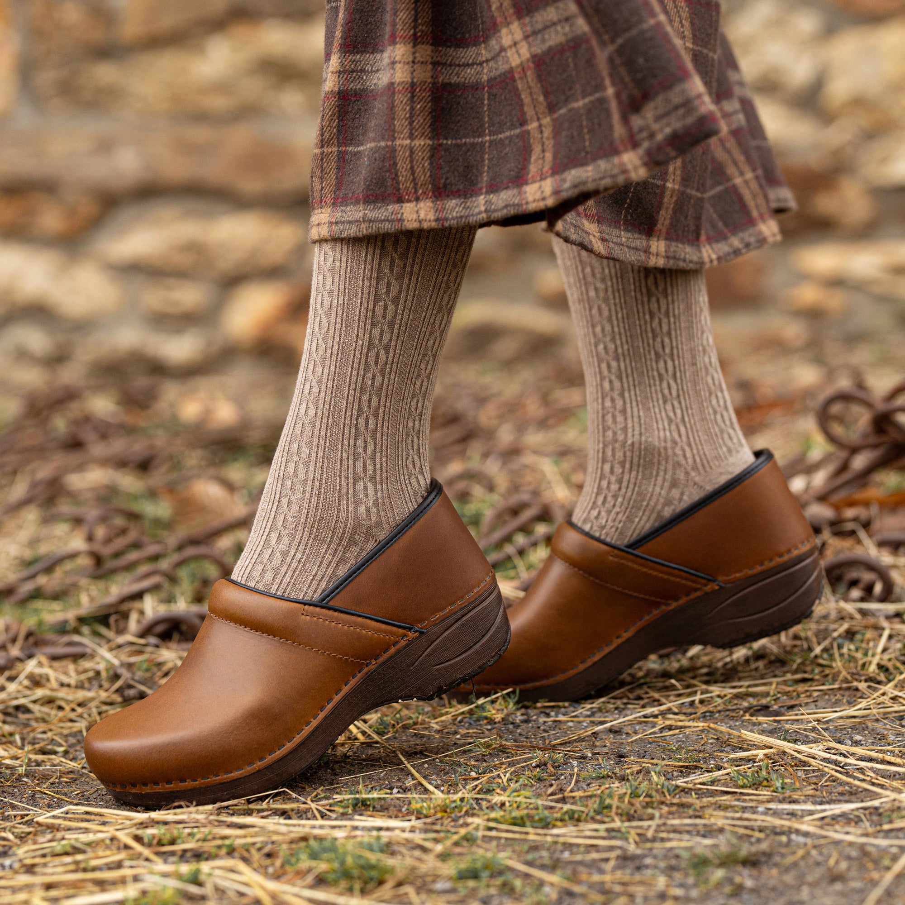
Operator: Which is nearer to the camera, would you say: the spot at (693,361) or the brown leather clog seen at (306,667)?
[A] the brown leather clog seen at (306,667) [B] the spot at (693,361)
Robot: A
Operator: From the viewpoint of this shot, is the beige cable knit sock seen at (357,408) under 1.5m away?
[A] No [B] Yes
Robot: B
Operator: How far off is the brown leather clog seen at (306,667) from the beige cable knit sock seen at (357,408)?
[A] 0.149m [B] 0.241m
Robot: A
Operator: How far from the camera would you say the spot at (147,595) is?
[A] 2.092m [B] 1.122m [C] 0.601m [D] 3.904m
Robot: B
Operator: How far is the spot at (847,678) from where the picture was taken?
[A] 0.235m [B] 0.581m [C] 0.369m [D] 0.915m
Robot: D
